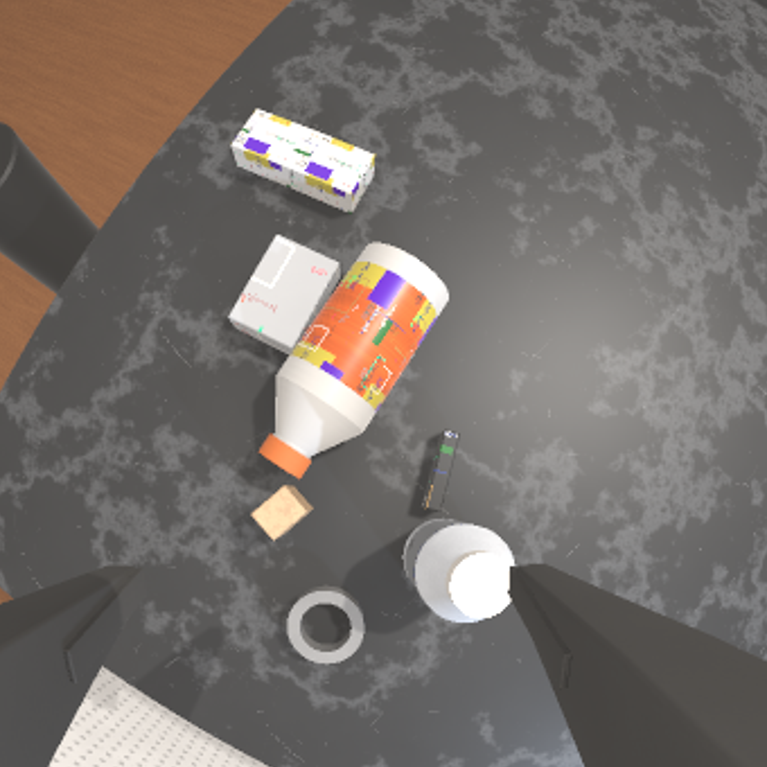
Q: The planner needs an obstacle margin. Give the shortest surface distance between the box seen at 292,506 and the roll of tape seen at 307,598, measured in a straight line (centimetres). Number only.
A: 4
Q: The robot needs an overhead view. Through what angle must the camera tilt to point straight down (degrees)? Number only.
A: 11
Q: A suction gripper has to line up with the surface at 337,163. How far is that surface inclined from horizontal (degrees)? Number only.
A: 0
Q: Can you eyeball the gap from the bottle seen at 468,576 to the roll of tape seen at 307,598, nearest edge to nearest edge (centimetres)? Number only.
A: 4
